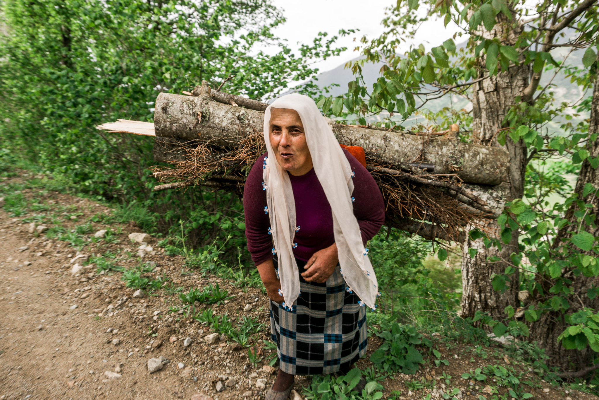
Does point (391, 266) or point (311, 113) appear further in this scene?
point (391, 266)

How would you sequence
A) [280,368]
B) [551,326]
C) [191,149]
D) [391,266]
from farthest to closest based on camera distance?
[391,266] > [551,326] > [191,149] > [280,368]

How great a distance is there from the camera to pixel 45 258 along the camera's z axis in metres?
3.47

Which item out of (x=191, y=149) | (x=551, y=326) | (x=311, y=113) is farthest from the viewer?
(x=551, y=326)

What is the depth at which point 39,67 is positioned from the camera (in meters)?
4.79

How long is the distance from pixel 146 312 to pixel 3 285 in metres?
1.65

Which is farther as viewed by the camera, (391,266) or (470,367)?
(391,266)

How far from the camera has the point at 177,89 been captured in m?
4.05

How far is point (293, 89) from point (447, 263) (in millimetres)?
3613

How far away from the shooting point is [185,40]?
402 centimetres

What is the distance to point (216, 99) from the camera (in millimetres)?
2592

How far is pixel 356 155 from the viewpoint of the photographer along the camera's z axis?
195 centimetres

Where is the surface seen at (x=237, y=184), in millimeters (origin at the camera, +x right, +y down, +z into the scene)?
(-566, -142, 2566)

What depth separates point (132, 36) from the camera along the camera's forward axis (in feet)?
13.6

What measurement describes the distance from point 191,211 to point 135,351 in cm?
200

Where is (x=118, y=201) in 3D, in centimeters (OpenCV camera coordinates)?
(-363, 2, 567)

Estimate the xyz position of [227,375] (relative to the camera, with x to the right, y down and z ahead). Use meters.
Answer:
(-0.57, 1.39, 2.24)

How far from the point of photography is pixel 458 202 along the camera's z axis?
92.7 inches

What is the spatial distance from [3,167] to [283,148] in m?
7.52

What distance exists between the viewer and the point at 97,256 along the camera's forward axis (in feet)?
11.4

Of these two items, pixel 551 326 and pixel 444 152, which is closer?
pixel 444 152

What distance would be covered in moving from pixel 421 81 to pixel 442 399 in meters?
2.66

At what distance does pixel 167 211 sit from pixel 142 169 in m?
0.84
